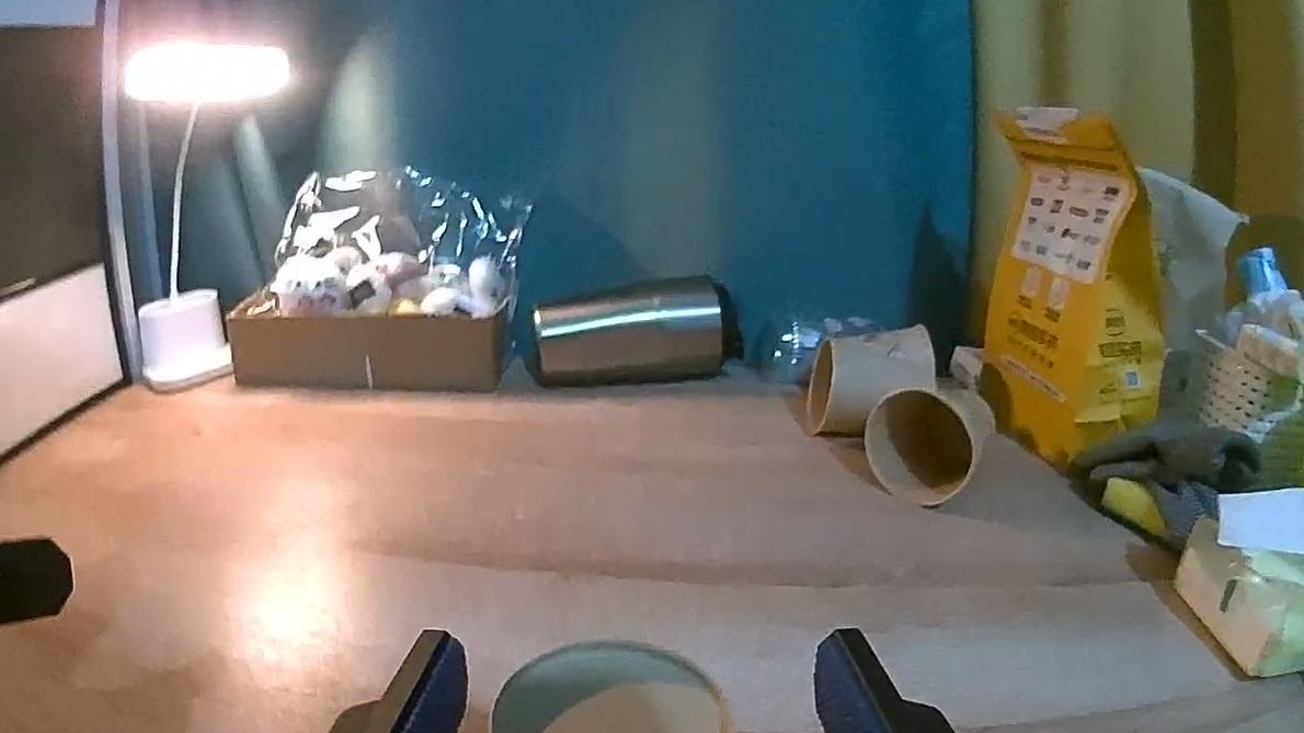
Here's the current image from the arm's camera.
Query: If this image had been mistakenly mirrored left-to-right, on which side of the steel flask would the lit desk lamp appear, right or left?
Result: Right.
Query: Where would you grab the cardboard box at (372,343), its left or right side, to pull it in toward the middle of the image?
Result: Right.
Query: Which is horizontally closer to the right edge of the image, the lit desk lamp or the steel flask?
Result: The steel flask.
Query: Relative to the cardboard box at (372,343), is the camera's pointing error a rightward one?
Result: Yes.
